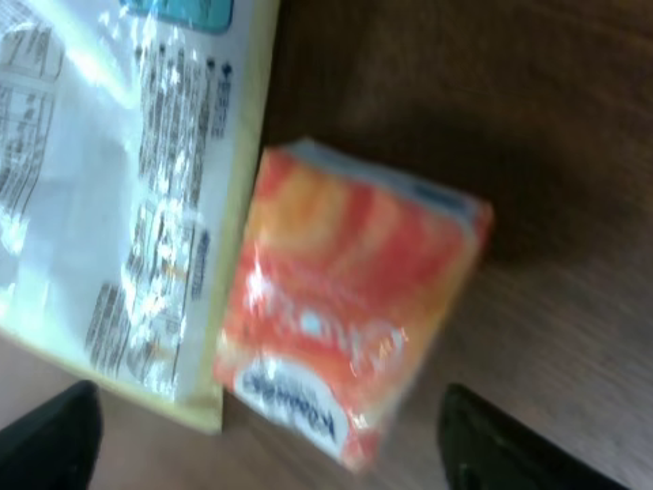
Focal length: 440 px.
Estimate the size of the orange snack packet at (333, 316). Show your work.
Actual size ≈ 7.4 cm
Edge pixels: (295, 427), (384, 169)
Apparent size = √((384 − 295)² + (427 − 169)²) = 273 px
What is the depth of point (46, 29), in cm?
12.3
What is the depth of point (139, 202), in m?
0.131
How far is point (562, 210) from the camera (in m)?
0.100
